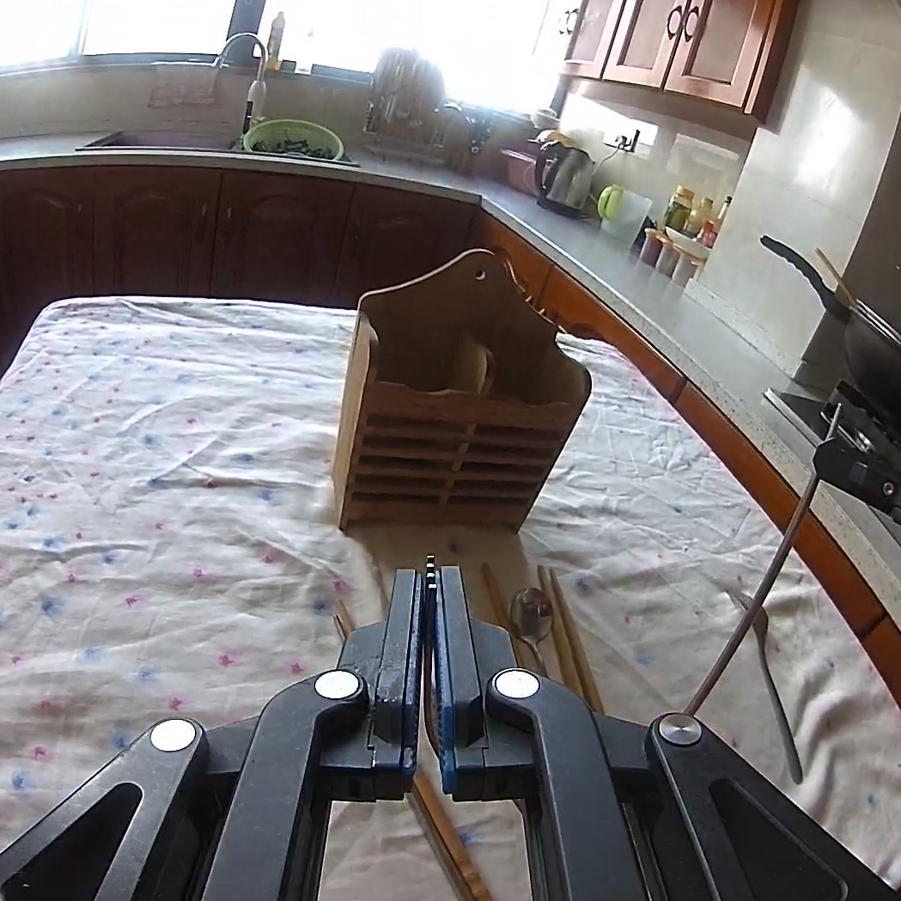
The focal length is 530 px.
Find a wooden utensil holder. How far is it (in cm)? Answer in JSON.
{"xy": [463, 401], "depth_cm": 31.7}
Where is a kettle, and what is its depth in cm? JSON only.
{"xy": [563, 173], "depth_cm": 145.2}
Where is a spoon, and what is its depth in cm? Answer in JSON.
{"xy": [530, 611], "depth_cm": 32.2}
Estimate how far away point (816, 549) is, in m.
0.49
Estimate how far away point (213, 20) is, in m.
1.39
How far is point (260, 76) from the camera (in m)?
1.36
